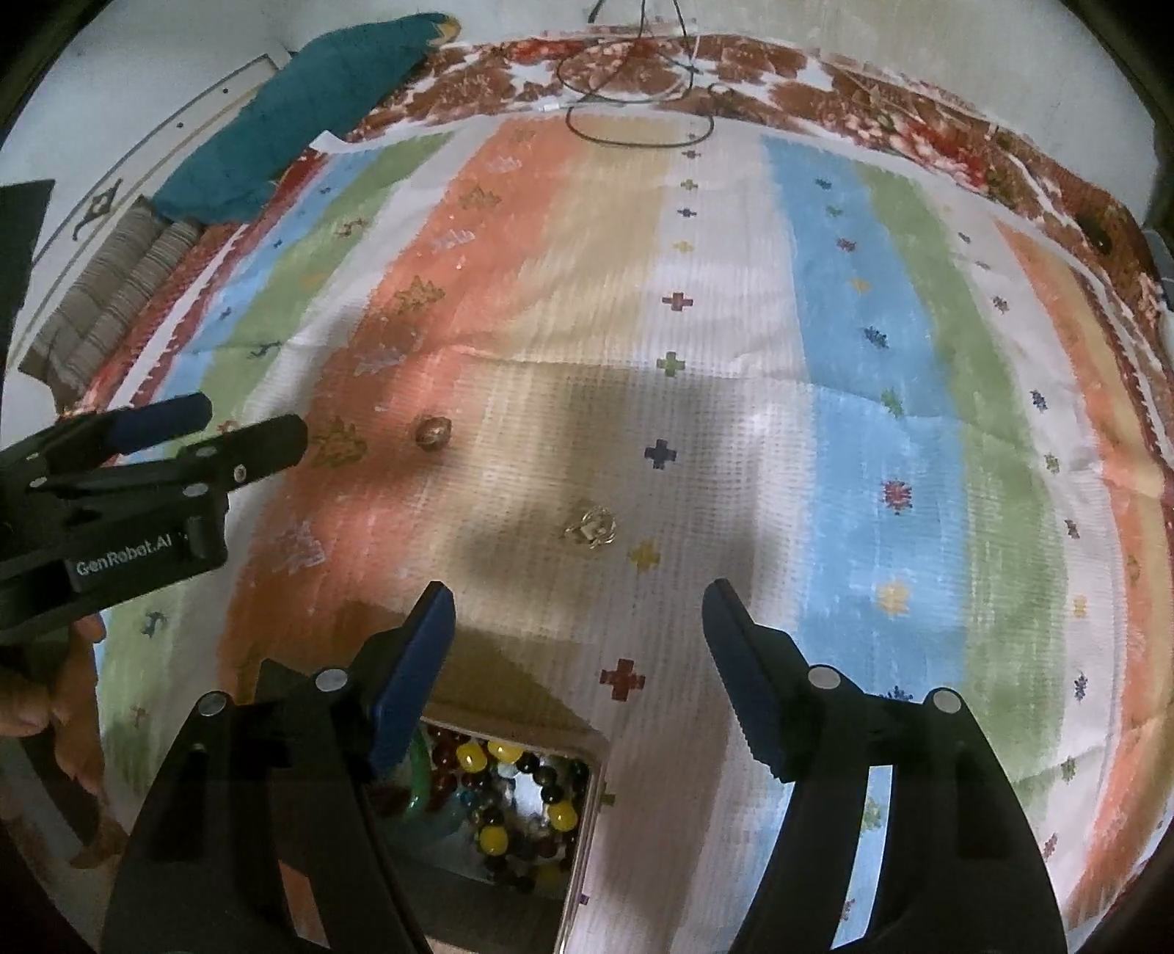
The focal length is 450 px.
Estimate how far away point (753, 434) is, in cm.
22.6
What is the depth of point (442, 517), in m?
0.226
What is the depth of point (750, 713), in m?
0.080
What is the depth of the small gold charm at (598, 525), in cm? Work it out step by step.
Real size ≈ 2.2 cm
Edge pixels: (578, 543), (612, 514)
Apparent size = √((612 − 578)² + (543 − 514)²) = 45 px
Depth = focal length × real size ÷ apparent size = 450 × 2.2 ÷ 45 = 22.0 cm
